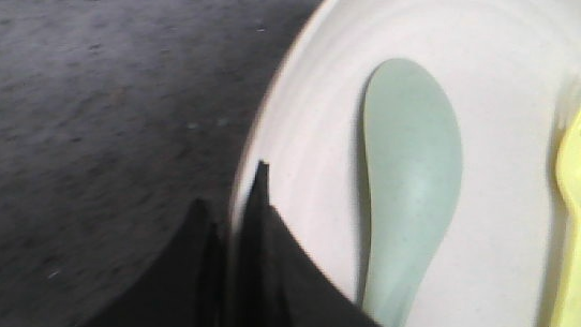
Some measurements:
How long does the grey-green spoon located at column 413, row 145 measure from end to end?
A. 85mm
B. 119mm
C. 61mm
A. 85mm
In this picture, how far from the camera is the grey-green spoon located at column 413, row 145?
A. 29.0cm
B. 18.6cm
B. 18.6cm
